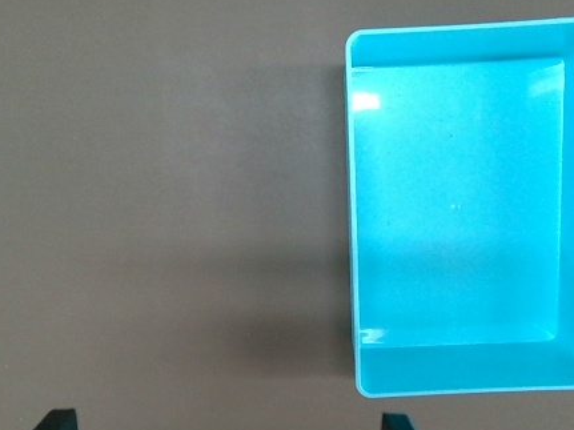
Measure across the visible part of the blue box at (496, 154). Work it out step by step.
True span: about 31.9 cm
Endpoints: (493, 23), (503, 391)
Span in pixels = sqrt((503 - 493)^2 + (391 - 23)^2) = 368 px
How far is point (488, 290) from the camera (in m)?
0.546
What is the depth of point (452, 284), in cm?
54.7
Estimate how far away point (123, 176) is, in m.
0.547
